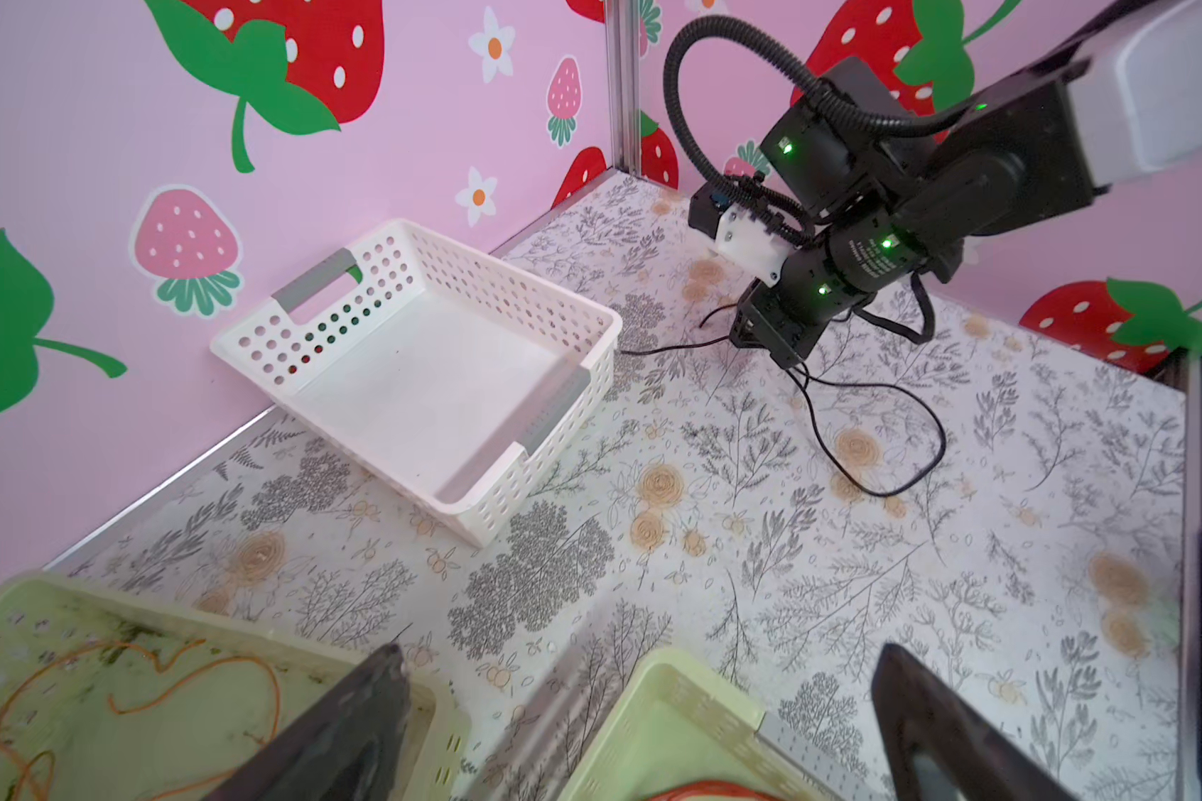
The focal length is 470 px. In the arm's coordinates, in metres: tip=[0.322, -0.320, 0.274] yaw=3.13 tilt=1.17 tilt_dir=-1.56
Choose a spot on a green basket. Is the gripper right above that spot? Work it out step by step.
Green basket: pixel (135, 755)
Where the gripper would land: (658, 776)
Offset right in the image ~ -0.331 m
Offset up in the image ~ 0.013 m
Image right, in the arm's axes = (cos(yaw), sin(yaw)) = (cos(3.13), sin(3.13)) = (-1.000, 0.012)
Image up, in the arm's axes = (-sin(yaw), cos(yaw)) = (-0.012, -1.000)
Move = offset right * image right + offset up * image up = -0.331 * (-1.000, 0.012) + 0.013 * (-0.012, -1.000) = (0.331, -0.017) m
Target = tip + move = (0.322, -0.320) + (0.331, -0.017) = (0.653, -0.337) m
Length of the move = sqrt(0.331**2 + (-0.017)**2) = 0.331 m
Lined up (within 0.02 m)? 0.331 >= 0.02, so no
